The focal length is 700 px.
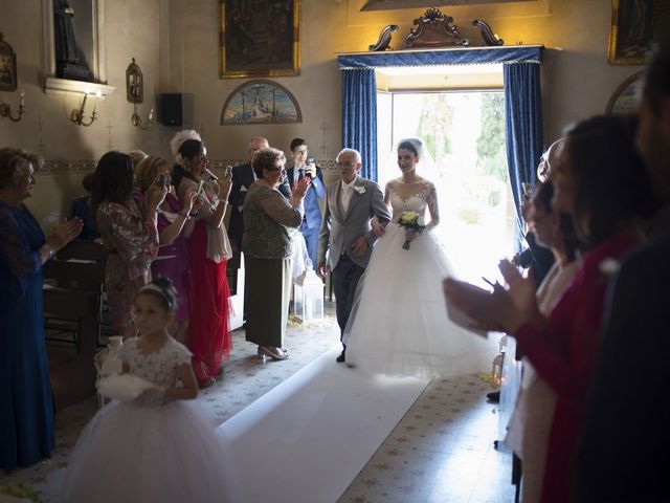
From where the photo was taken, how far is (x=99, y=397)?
4801 mm

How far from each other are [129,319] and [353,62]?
18.4 feet

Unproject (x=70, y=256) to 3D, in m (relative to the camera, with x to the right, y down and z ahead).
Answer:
(-2.21, 0.04, 5.80)

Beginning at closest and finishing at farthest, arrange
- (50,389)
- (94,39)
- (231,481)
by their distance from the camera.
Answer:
(231,481) < (50,389) < (94,39)

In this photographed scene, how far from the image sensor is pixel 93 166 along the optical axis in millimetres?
8750

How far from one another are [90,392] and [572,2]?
6896 mm

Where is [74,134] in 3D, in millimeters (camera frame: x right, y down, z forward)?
(-3146, -1412, 8414)

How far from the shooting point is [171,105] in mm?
9977

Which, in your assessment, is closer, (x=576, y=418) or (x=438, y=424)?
(x=576, y=418)

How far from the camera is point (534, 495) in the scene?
2.26 m

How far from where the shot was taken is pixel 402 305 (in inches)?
247

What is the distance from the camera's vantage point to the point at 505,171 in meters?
9.52

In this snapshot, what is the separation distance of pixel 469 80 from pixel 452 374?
483 cm

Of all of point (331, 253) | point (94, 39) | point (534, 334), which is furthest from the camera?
point (94, 39)

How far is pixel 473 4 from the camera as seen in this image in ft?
28.5

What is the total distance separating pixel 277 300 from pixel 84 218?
9.33 ft

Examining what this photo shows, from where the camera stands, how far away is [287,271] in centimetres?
642

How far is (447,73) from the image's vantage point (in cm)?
956

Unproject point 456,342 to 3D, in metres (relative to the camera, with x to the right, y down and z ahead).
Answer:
(1.11, 0.82, 6.32)

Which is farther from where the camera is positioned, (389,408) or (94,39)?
(94,39)

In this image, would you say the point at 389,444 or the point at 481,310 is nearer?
the point at 481,310

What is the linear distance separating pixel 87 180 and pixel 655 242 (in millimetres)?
6304

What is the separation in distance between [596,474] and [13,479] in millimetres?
3699
